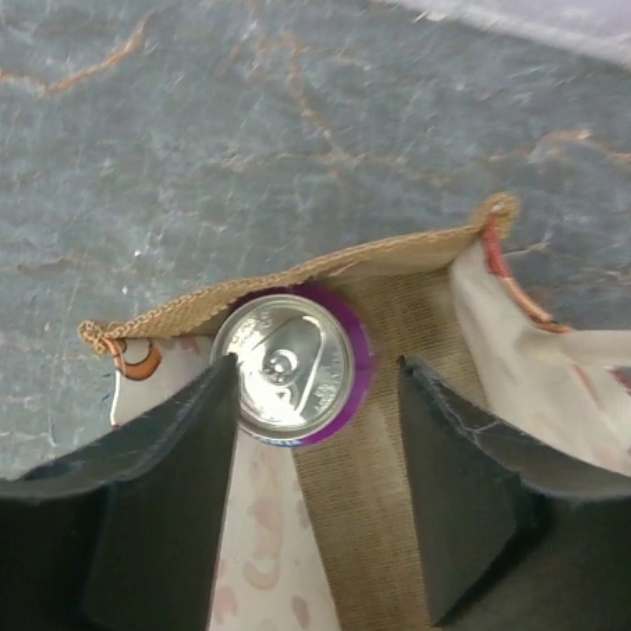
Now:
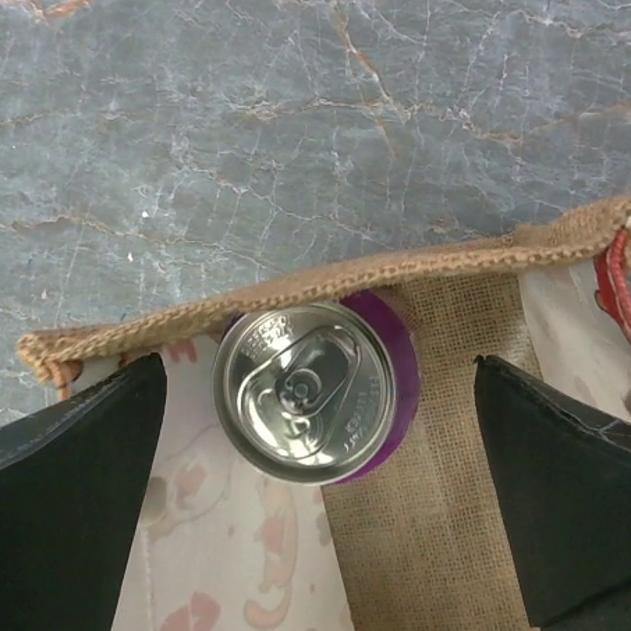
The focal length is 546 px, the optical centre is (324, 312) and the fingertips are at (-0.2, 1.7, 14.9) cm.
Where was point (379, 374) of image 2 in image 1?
[340, 351]
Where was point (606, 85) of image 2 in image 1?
[507, 135]
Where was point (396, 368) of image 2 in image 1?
[352, 348]
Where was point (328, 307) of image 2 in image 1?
[299, 299]
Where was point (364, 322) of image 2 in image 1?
[327, 312]
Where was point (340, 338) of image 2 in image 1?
[309, 326]
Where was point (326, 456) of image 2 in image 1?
[302, 418]
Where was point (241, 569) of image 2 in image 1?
[236, 532]
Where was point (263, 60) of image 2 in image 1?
[235, 122]
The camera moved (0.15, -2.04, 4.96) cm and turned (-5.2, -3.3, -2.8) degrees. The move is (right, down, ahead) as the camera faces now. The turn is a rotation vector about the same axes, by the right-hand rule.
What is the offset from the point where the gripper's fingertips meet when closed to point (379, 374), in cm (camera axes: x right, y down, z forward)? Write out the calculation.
Match in image 1: (340, 351)
Lens distortion: small
Without the rotation = (340, 351) rotated by (5.2, 3.3, 2.8) degrees = (371, 303)
Disparity in y = 303 − 374 = -71 px
Pixels from centre = 303 − 312 = -9 px
Depth = (focal length × move down − pixels from centre × move ahead) ÷ disparity = (546 × (-2.04) − (-9) × 4.96) ÷ (-71) = (-1113.84 − (-44.64)) ÷ (-71) = -1069.2 ÷ (-71) = 15.1 cm
Right of the camera = (x − centre x) × depth ÷ focal length = (379 − 324) × 15.1 ÷ 546 = 1.5 cm
Down from the camera = (y − centre y) × depth ÷ focal length = (374 − 312) × 15.1 ÷ 546 = 1.7 cm
Offset = (right, down, depth) − fingertips = (1.5, 1.7, 15.1) − (-0.2, 1.7, 14.9) = (1.7, 0.0, 0.2) cm
Would closing now pinch that exact spot? yes
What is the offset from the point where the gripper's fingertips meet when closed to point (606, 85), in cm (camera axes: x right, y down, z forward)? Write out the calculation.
Match in image 1: (507, 135)
Lens distortion: small
Without the rotation = (507, 135) rotated by (5.2, 3.3, 2.8) degrees = (560, 84)
Disparity in x = 560 − 606 = -46 px
Pixels from centre = 560 − 324 = 236 px
Depth = (focal length × move right − pixels from centre × move ahead) ÷ disparity = (546 × 0.15 − 236 × 4.96) ÷ (-46) = (81.9 − 1170.56) ÷ (-46) = -1088.66 ÷ (-46) = 23.7 cm
Right of the camera ≈ 12.4 cm
Down from the camera ≈ -10.0 cm
Offset = (right, down, depth) − fingertips = (12.4, -10.0, 23.7) − (-0.2, 1.7, 14.9) = (12.6, -11.7, 8.8) cm
Would closing now pinch that exact spot? no
